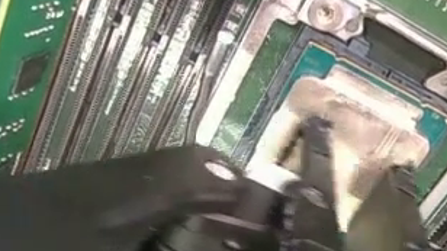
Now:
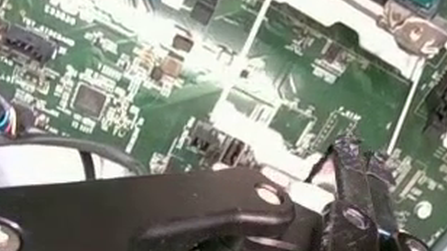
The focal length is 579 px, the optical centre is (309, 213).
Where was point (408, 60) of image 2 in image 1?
out of view
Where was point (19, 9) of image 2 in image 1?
out of view
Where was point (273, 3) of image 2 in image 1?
hidden
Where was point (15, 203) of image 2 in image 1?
on the gripper
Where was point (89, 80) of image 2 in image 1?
out of view
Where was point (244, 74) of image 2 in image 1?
out of view
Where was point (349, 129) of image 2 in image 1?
out of view
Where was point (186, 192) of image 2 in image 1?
on the gripper
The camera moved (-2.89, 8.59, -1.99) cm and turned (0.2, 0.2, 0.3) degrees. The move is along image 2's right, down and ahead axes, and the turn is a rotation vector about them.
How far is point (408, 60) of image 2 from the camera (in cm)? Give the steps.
Same point in image 1: out of view, so can't triangulate
Estimated depth ~ 20.9 cm
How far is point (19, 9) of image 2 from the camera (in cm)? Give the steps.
Same point in image 1: out of view, so can't triangulate
Estimated depth ~ 20.7 cm
